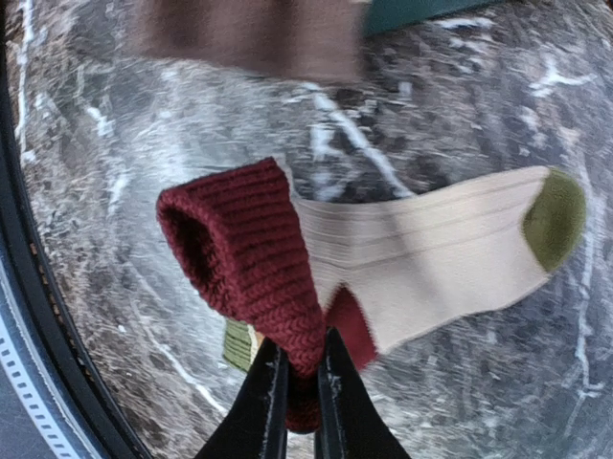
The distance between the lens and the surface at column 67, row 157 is 18.0 cm.
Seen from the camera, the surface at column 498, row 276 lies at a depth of 16.1 cm.
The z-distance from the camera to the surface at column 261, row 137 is 17.0 cm.
